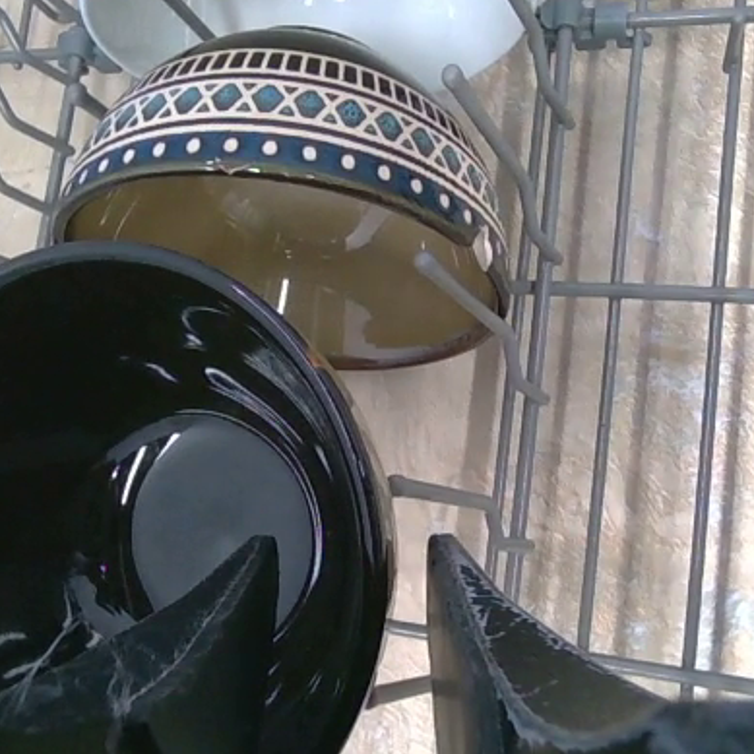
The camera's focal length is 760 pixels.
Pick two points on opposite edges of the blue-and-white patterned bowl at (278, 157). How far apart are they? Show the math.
Actual size ≈ 9.0 cm
Edges: (119, 103), (503, 275)
Size in pixels = sqrt((503 - 119)^2 + (275 - 103)^2) = 421 px
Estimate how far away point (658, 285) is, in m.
0.250
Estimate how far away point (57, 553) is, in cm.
16.5
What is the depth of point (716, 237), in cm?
24.9
